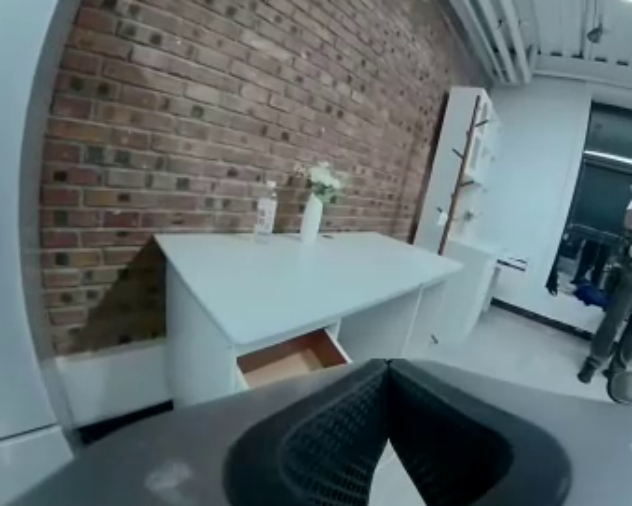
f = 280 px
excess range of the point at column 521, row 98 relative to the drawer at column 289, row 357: 4.5 feet
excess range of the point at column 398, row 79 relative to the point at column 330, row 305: 2.2 feet
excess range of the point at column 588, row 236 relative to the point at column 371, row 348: 2.5 feet
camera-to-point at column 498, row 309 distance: 8.3 feet
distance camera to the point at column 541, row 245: 7.2 feet
